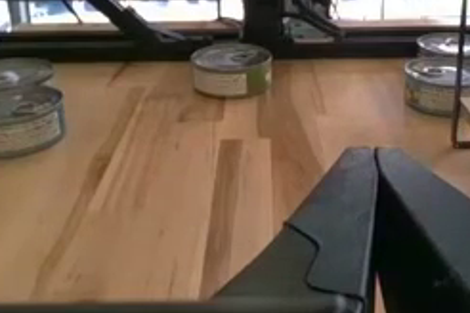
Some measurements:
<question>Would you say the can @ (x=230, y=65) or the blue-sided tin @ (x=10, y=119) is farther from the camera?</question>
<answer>In this photo, of the can @ (x=230, y=65) and the blue-sided tin @ (x=10, y=119), the more distant one is the can.</answer>
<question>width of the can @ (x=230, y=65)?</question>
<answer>The can @ (x=230, y=65) measures 8.0 cm across.</answer>
